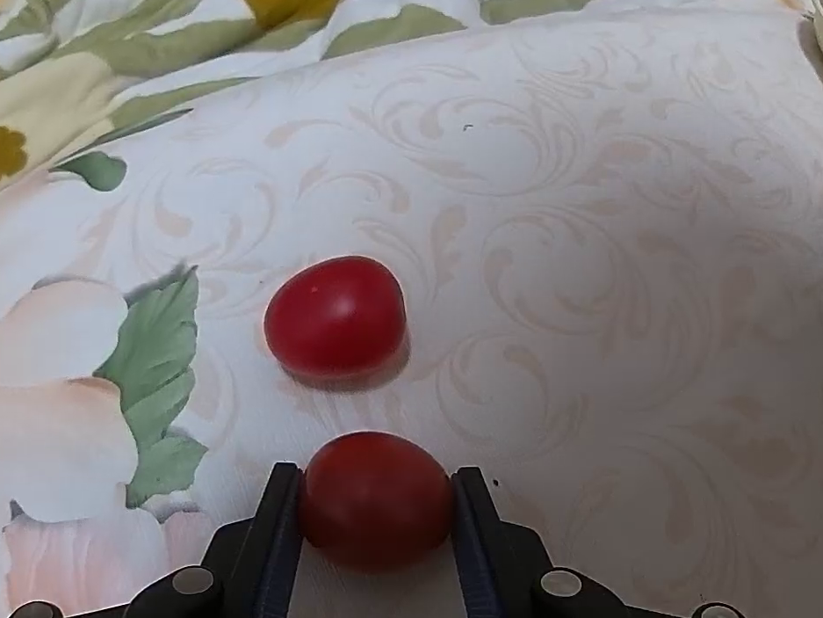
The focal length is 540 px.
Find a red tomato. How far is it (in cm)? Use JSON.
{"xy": [374, 501], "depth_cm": 9.9}
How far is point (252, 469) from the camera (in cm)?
13.1
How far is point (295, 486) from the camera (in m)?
0.11
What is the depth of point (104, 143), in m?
0.19
